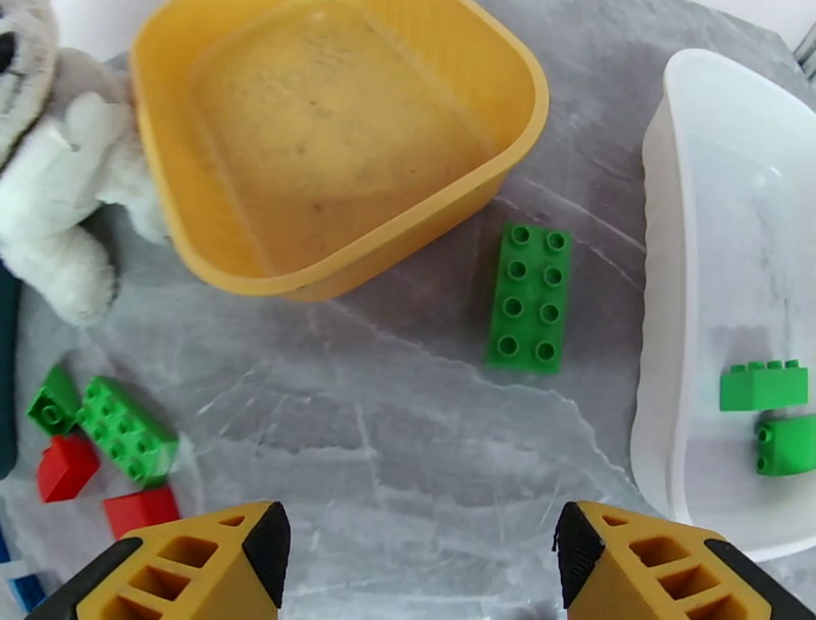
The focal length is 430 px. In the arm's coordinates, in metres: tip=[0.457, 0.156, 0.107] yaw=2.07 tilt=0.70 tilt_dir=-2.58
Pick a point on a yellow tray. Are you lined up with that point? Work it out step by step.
Yellow tray: at (408, 229)
Spot straight below the gripper: (435, 470)
Gap right in the picture ≈ -0.006 m
Gap up in the picture ≈ 0.085 m
Picture right, in the arm's axes = (cos(yaw), sin(yaw)) = (cos(2.07), sin(2.07)) = (-0.479, 0.878)
Picture up, in the arm's axes = (-sin(yaw), cos(yaw)) = (-0.878, -0.479)
Move = gap right × picture right + gap up × picture up = -0.006 × (-0.479, 0.878) + 0.085 × (-0.878, -0.479) = (-0.072, -0.046) m
New position = tip + move = (0.457, 0.156) + (-0.072, -0.046) = (0.385, 0.110) m
Distance to move = √((-0.072)² + (-0.046)²) = 0.085 m
Lined up (within 0.02 m)? 0.085 ≥ 0.02, so no
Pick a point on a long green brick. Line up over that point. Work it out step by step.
Long green brick: at (528, 296)
Spot straight below the gripper: (435, 470)
Gap right in the picture ≈ 0.041 m
Gap up in the picture ≈ 0.073 m
Picture right, in the arm's axes = (cos(yaw), sin(yaw)) = (cos(2.07), sin(2.07)) = (-0.479, 0.878)
Picture up, in the arm's axes = (-sin(yaw), cos(yaw)) = (-0.878, -0.479)
Move = gap right × picture right + gap up × picture up = 0.041 × (-0.479, 0.878) + 0.073 × (-0.878, -0.479) = (-0.084, 0.001) m
New position = tip + move = (0.457, 0.156) + (-0.084, 0.001) = (0.373, 0.157) m
Distance to move = √((-0.084)² + 0.001²) = 0.084 m
Lined up already (within 0.02 m)? 0.084 ≥ 0.02, so no
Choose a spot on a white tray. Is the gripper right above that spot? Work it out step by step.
White tray: at (663, 306)
Spot straight below the gripper: (435, 470)
Gap right in the picture ≈ 0.101 m
Gap up in the picture ≈ 0.066 m
Picture right, in the arm's axes = (cos(yaw), sin(yaw)) = (cos(2.07), sin(2.07)) = (-0.479, 0.878)
Picture up, in the arm's axes = (-sin(yaw), cos(yaw)) = (-0.878, -0.479)
Move = gap right × picture right + gap up × picture up = 0.101 × (-0.479, 0.878) + 0.066 × (-0.878, -0.479) = (-0.106, 0.057) m
New position = tip + move = (0.457, 0.156) + (-0.106, 0.057) = (0.351, 0.213) m
Distance to move = √((-0.106)² + 0.057²) = 0.120 m
Lined up (within 0.02 m)? 0.120 ≥ 0.02, so no
